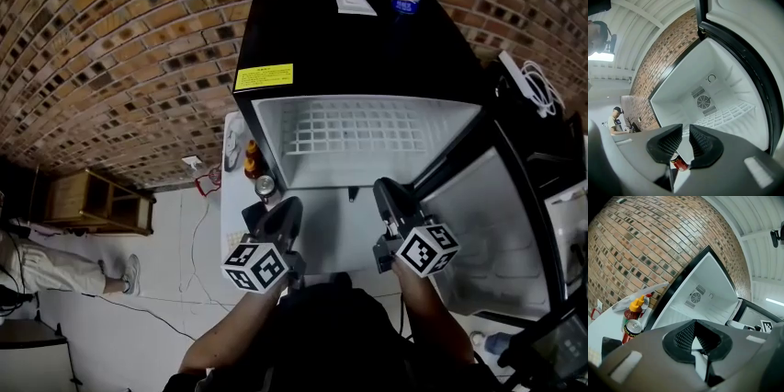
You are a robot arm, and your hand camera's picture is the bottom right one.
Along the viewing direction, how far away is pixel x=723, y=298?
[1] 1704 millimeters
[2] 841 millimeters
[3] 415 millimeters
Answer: 3
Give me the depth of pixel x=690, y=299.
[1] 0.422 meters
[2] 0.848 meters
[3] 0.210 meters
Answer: 1
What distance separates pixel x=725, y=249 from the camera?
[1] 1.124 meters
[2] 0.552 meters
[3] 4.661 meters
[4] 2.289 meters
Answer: 2
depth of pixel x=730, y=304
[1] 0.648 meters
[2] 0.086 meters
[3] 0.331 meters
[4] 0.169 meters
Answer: 3
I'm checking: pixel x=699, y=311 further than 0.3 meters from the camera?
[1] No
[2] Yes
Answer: 2
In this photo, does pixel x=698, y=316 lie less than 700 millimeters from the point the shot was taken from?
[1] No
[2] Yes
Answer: 2
